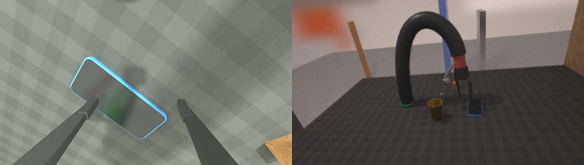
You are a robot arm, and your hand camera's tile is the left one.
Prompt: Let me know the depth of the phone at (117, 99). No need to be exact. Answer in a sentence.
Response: The phone at (117, 99) lies at roughly 188 mm from the camera.

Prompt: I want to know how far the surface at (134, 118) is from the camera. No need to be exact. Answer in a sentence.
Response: The photo places the surface at (134, 118) at a depth of 198 mm.

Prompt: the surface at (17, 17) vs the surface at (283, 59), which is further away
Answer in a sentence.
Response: Between the surface at (17, 17) and the surface at (283, 59), the object deeper in the scene is the surface at (17, 17).

